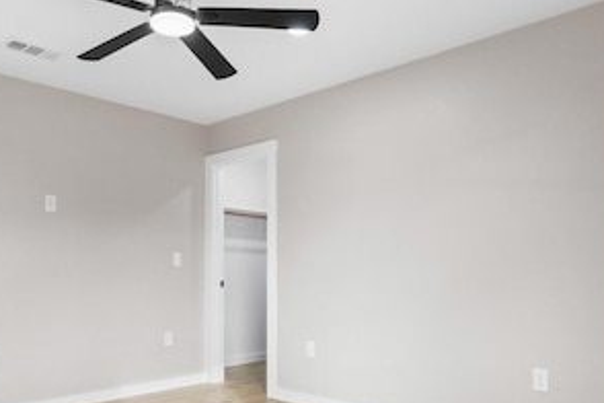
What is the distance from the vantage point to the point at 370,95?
411cm

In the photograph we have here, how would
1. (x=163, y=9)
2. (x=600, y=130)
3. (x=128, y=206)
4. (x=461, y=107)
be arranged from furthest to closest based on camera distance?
(x=128, y=206) → (x=461, y=107) → (x=600, y=130) → (x=163, y=9)

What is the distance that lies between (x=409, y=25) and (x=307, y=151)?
1396 mm

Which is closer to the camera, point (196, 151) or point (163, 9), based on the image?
point (163, 9)

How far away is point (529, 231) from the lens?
3.25 m

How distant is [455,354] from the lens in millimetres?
3439

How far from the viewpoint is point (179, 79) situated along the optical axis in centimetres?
410

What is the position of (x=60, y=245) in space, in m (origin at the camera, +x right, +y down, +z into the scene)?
(-1.90, 0.36, 4.15)

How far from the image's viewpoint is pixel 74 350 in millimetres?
4105

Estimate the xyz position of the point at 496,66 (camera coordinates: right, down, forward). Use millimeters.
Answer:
(1143, -777, 3497)

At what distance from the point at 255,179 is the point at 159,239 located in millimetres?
1711

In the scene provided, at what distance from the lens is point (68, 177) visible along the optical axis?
4.27 m

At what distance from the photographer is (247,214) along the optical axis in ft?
19.7

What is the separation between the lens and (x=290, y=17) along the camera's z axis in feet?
7.94

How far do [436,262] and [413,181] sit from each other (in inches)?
22.5

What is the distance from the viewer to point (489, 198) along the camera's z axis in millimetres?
3429

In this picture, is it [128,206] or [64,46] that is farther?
[128,206]

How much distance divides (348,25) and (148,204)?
2.40m

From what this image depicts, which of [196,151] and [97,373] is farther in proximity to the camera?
[196,151]

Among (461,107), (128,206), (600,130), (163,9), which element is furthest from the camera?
(128,206)

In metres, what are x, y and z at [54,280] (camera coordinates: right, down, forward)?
(-1.93, 0.62, 4.08)

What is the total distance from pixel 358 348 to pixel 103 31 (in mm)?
2697

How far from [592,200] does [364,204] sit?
1.49m
